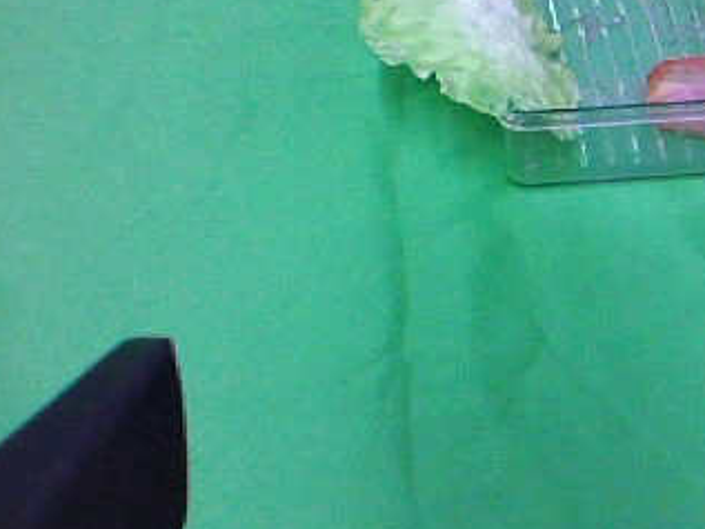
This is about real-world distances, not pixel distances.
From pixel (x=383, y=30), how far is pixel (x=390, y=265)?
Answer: It comes to 92 mm.
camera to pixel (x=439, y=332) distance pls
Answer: Maybe 410 mm.
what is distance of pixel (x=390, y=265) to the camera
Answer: Looks like 429 mm.
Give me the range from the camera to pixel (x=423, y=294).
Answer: Estimated at 420 mm.
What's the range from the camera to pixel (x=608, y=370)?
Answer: Pixel (x=608, y=370) sits about 397 mm away.
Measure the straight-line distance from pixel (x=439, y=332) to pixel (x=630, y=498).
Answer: Best guess: 89 mm.
